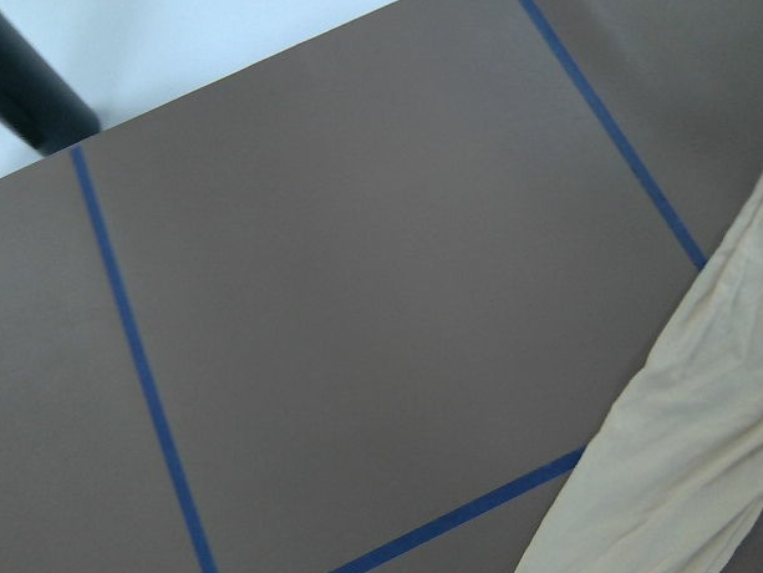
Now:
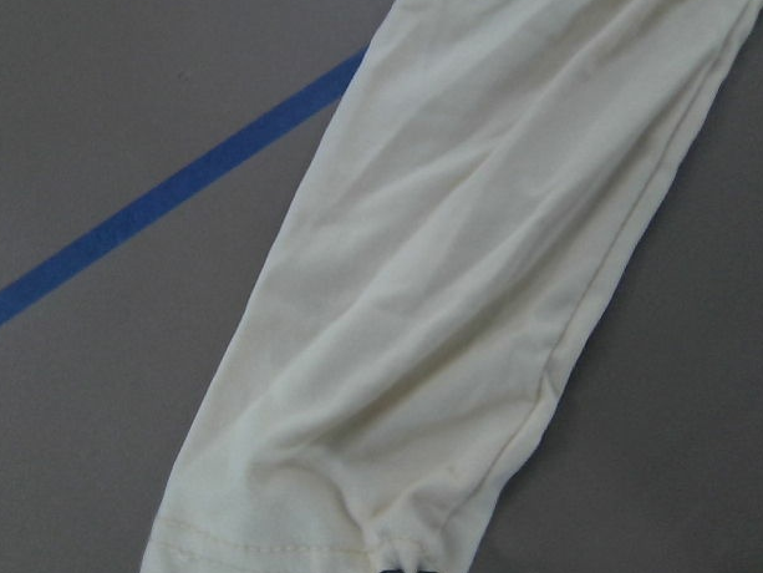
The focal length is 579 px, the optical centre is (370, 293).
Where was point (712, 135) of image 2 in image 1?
[760, 531]
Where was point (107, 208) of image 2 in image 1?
[449, 506]
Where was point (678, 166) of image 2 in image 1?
[740, 545]
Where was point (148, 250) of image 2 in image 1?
[467, 533]
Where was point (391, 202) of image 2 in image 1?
[592, 536]
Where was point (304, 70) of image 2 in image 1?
[553, 452]
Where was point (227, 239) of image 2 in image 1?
[506, 535]
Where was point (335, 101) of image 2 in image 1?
[567, 472]
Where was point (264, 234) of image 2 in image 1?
[525, 537]
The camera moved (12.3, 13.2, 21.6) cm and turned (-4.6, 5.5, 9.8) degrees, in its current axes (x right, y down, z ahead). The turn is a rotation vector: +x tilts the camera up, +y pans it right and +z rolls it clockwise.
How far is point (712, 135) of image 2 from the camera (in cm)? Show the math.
In image 1: (760, 531)
Lens distortion: small
Corrected for the turn = (760, 531) rotated by (4.6, -5.5, -9.8) degrees = (704, 408)
Disparity in y = 408 - 135 = 273 px
Pixels from centre = 408 - 293 = 115 px
Depth = (focal length × move down - pixels from centre × move ahead) / disparity = (579 × 13.2 - 115 × 21.6) / 273 = (7642.8 - 2484) / 273 = 5158.8 / 273 = 18.9 cm
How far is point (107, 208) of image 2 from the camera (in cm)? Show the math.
In image 1: (449, 506)
Lens distortion: small
Corrected for the turn = (449, 506) rotated by (4.6, -5.5, -9.8) degrees = (422, 442)
Disparity in x = 422 - 107 = 315 px
Pixels from centre = 422 - 370 = 52 px
Depth = (focal length × move right - pixels from centre × move ahead) / disparity = (579 × 12.3 - 52 × 21.6) / 315 = (7121.7 - 1123.2) / 315 = 5998.5 / 315 = 19.0 cm
